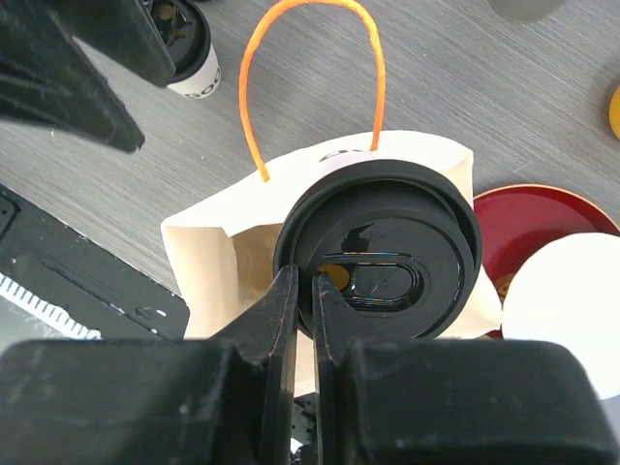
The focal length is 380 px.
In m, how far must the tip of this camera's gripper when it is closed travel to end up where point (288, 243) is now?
0.01

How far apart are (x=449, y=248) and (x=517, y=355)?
10.7cm

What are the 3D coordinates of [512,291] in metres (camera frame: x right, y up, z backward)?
(0.244, -0.071, -0.456)

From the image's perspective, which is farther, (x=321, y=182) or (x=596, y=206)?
(x=596, y=206)

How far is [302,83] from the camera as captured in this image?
483mm

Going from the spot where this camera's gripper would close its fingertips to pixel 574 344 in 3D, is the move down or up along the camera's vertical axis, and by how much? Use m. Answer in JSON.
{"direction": "down", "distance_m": 0.121}

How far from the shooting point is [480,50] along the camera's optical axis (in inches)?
18.85

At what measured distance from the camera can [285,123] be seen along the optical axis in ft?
1.60

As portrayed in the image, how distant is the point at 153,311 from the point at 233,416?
0.50 meters

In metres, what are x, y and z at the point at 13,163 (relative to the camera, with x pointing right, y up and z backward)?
(-0.392, 0.091, -0.493)

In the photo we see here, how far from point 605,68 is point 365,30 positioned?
12.20 inches

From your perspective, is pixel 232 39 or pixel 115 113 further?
pixel 232 39

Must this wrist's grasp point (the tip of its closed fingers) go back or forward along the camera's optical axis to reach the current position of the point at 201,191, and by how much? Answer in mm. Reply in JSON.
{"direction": "forward", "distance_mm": 345}

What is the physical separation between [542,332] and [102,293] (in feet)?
1.87

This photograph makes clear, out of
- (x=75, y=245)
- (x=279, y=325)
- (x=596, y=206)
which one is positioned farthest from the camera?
(x=75, y=245)

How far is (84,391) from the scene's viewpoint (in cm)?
3.1

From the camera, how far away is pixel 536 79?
1.577ft

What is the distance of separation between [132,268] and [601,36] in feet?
2.21

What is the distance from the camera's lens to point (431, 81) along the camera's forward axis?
0.48 m

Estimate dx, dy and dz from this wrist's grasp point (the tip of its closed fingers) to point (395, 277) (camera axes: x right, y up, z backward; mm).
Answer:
(35, 1, 5)

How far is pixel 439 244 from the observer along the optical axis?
0.442ft

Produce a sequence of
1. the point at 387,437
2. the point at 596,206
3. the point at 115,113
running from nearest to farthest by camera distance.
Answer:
the point at 387,437 < the point at 115,113 < the point at 596,206

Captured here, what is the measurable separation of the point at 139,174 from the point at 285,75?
0.23 m

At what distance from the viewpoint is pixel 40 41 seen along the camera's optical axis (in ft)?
0.43

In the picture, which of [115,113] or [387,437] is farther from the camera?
[115,113]

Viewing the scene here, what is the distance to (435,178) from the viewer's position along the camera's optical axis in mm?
134

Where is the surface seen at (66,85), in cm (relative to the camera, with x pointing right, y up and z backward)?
(-9.6, 5.7, -14.7)
